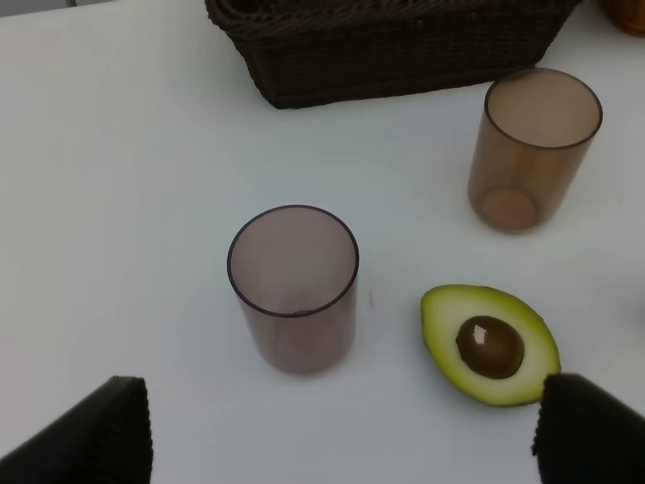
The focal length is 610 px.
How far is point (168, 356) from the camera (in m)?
0.410
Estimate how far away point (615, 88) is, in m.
0.529
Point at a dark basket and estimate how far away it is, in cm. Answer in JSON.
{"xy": [383, 45], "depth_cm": 47.9}
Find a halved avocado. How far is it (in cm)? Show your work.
Pixel: (491, 343)
Edges: (426, 345), (555, 345)
Span in pixels = 555 - 426 = 129 px
Actual span ~ 7.4 cm
Distance from the camera = focal length * actual span / span in pixels = 610 * 7.4 / 129 = 35.0 cm
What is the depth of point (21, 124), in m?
0.530
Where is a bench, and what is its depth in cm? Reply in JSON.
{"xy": [131, 202], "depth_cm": 48.1}
